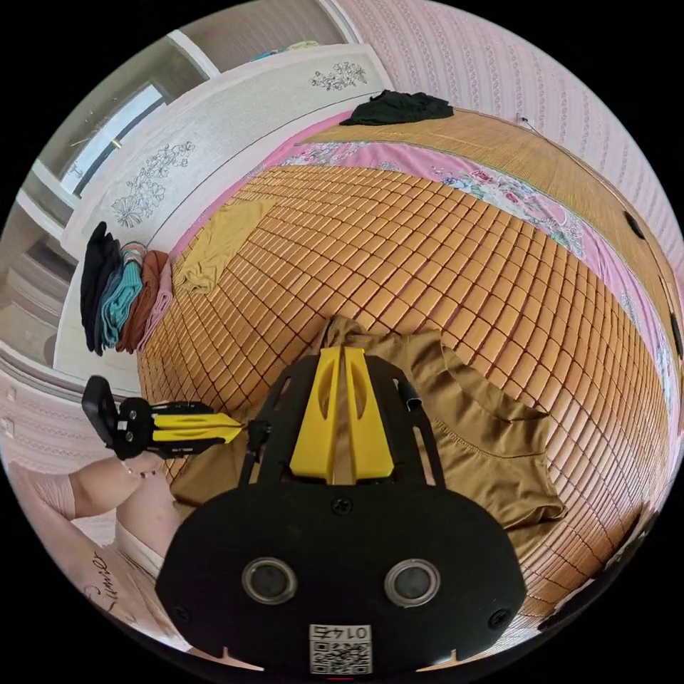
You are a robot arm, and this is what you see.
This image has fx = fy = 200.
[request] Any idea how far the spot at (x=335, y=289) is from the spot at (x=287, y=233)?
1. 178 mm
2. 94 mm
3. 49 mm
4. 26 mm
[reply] 1
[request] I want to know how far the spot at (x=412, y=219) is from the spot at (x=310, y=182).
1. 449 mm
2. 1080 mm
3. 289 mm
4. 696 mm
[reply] 3
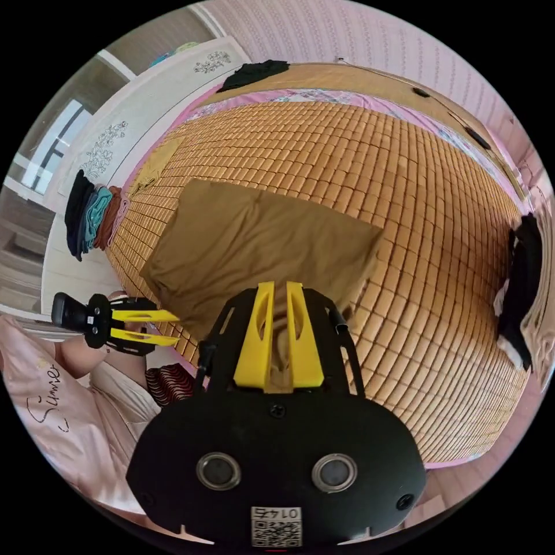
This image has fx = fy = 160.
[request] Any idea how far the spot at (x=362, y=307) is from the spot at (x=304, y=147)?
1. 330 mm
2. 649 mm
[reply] 1
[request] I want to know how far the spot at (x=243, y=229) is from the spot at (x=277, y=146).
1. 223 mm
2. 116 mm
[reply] 1
